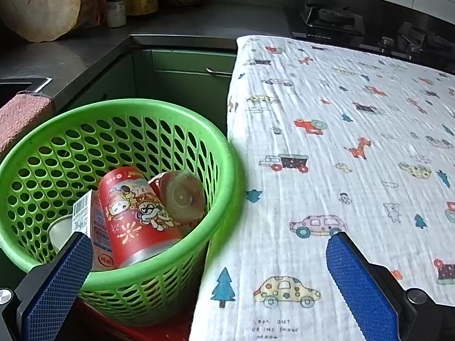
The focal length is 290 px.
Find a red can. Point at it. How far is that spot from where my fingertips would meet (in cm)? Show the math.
Where the fingertips would meet: pixel (209, 228), depth: about 13.1 cm
Red can: pixel (140, 226), depth: about 26.2 cm
Ahead = object depth - fingertip depth = 26.2 - 13.1 = 13.1 cm
Right of the fingertips: about -6.5 cm
Down from the fingertips: about 3.4 cm
Total distance = sqrt(ahead^2 + right^2 + down^2) = sqrt(13.1^2 + (-6.5)^2 + 3.4^2) = 15.0 cm
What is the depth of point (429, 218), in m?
0.241
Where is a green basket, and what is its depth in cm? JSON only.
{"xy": [64, 157], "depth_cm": 36.8}
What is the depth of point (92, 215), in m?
0.297
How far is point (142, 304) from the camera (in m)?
0.274
